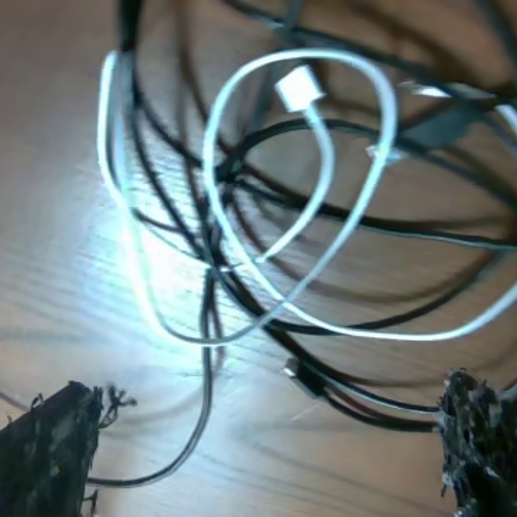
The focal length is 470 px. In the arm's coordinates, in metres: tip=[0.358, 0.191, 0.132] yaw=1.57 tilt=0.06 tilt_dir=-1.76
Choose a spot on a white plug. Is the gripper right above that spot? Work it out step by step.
White plug: at (299, 91)
Spot straight below the gripper: (275, 208)
Offset right in the picture ≈ 0.009 m
Offset up in the picture ≈ 0.055 m
Picture right, in the arm's axes = (cos(yaw), sin(yaw)) = (cos(1.57), sin(1.57)) = (0.001, 1.000)
Picture up, in the arm's axes = (-sin(yaw), cos(yaw)) = (-1.000, 0.001)
Move = offset right × picture right + offset up × picture up = 0.009 × (0.001, 1.000) + 0.055 × (-1.000, 0.001) = (-0.055, 0.009) m
New position = tip + move = (0.358, 0.191) + (-0.055, 0.009) = (0.303, 0.200) m
Length of the move = √((-0.055)² + 0.009²) = 0.056 m
Lined up (within 0.02 m)? 0.056 ≥ 0.02, so no
